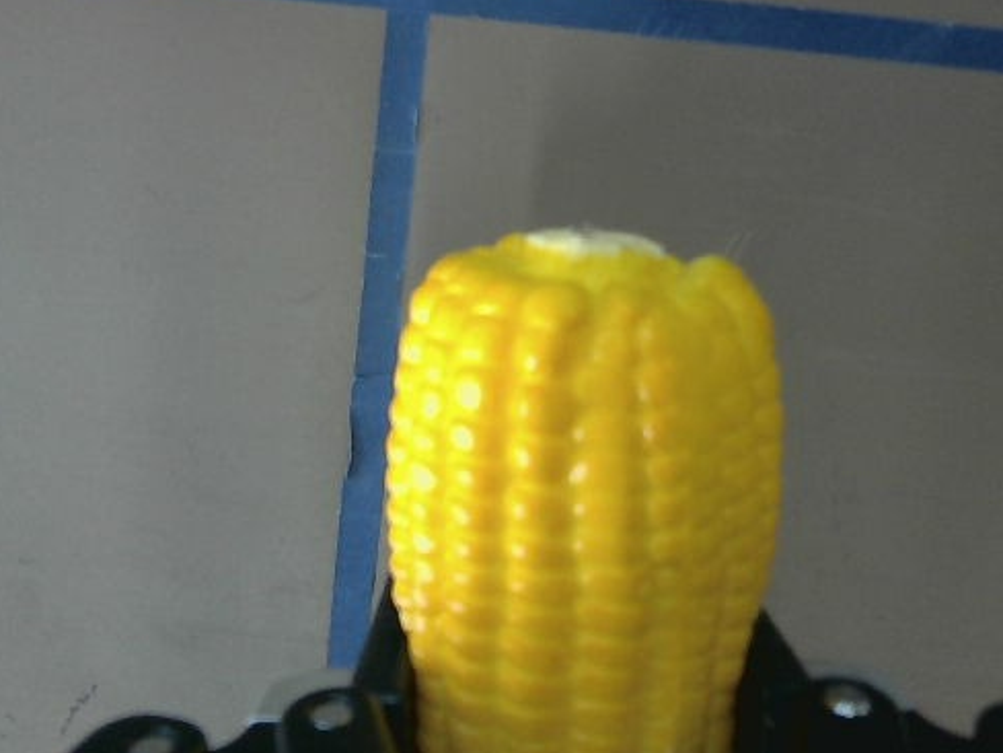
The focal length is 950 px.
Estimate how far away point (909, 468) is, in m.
0.23
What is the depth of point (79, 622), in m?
0.24
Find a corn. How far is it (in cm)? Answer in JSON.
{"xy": [586, 437], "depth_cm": 10.8}
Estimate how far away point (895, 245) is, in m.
0.22
